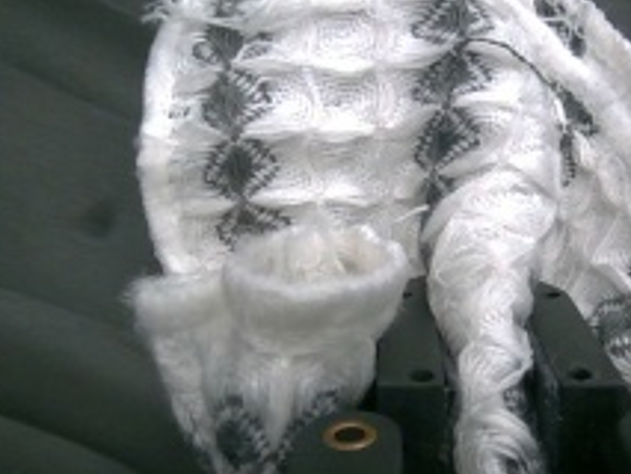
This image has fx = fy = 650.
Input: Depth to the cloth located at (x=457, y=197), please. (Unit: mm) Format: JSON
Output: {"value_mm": 108}
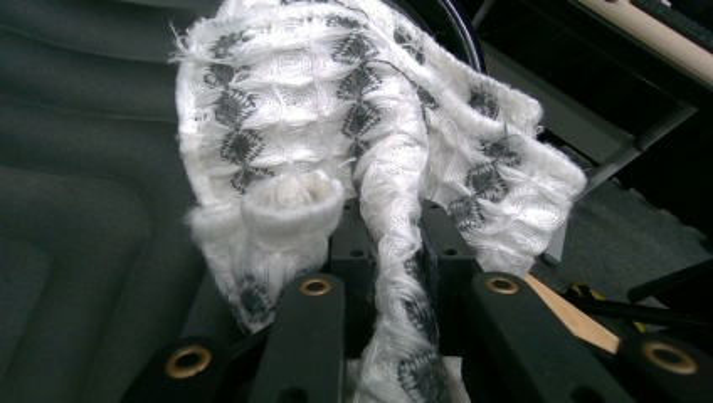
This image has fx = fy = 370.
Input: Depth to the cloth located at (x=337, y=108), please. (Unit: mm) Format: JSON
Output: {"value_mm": 121}
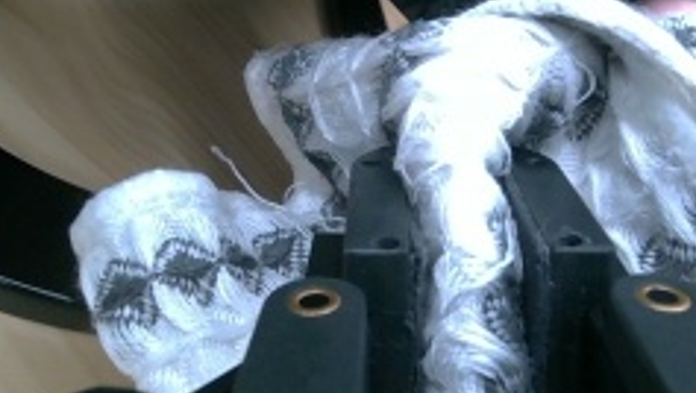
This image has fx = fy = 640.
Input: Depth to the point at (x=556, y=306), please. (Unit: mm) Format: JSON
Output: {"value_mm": 74}
